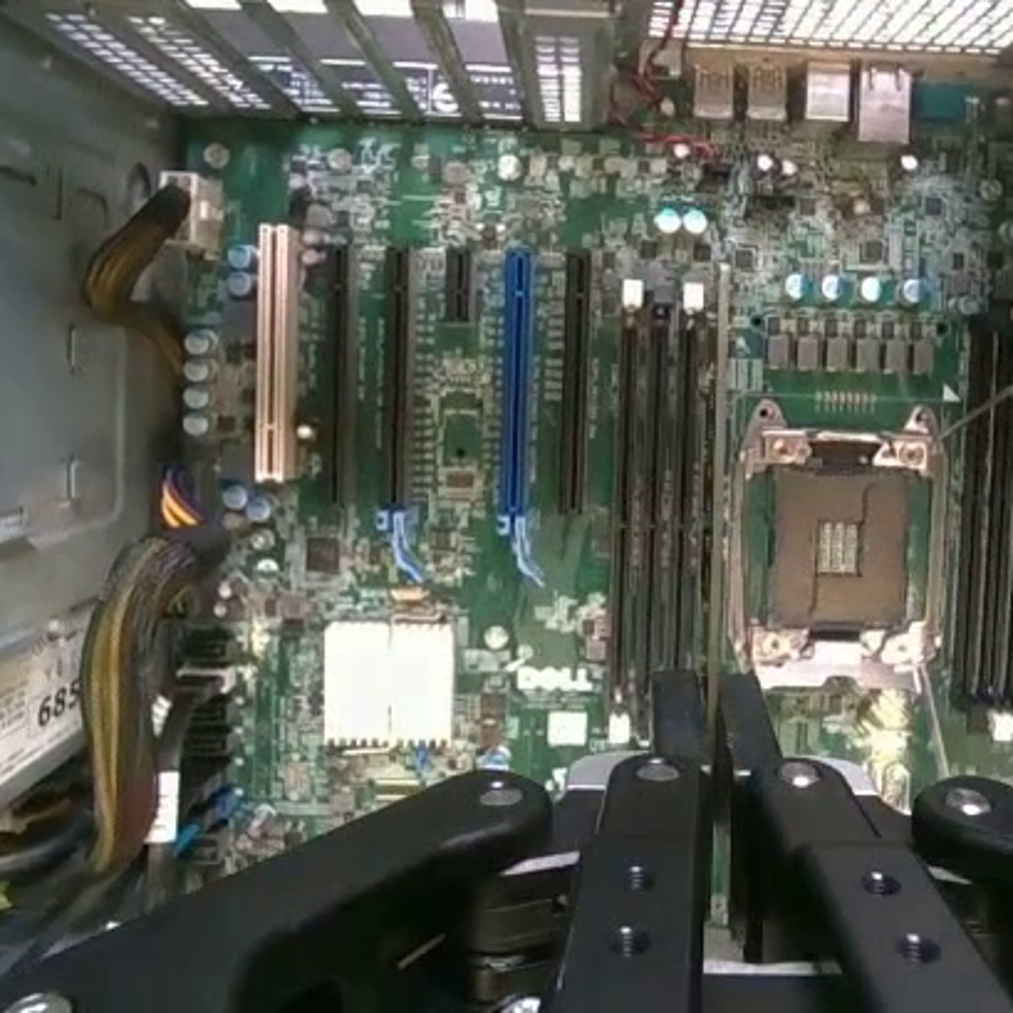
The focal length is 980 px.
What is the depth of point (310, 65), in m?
0.286
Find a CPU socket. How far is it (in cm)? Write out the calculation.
Location: (835, 585)
Opposite edges: (829, 680), (842, 433)
Size in the image = √((842 - 829)² + (680 - 433)²) = 247 px
Physical size ≈ 9.0 cm
Depth = focal length · physical size / size in the image = 980 · 9.0 / 247 = 35.7 cm
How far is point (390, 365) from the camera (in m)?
0.341
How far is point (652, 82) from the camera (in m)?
0.328
